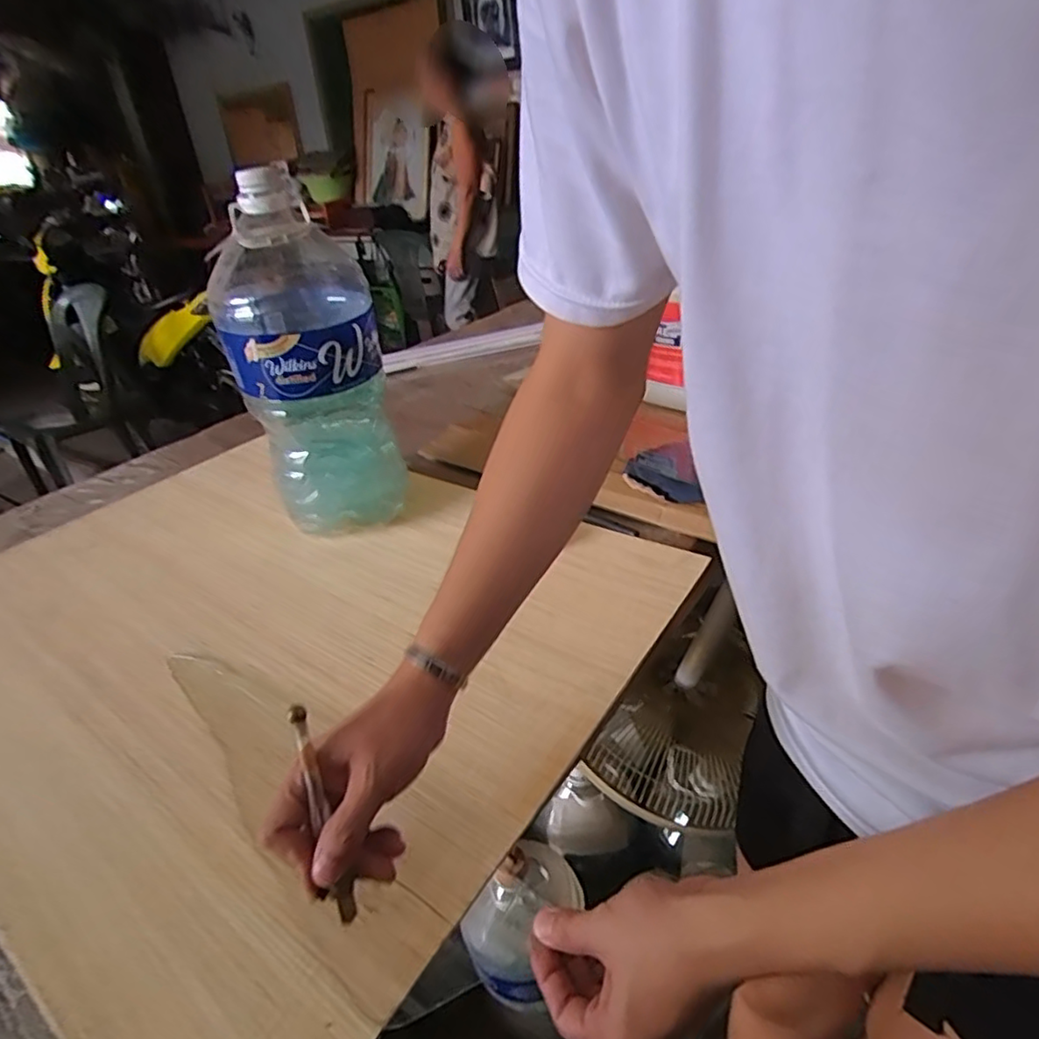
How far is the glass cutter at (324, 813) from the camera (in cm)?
36.1
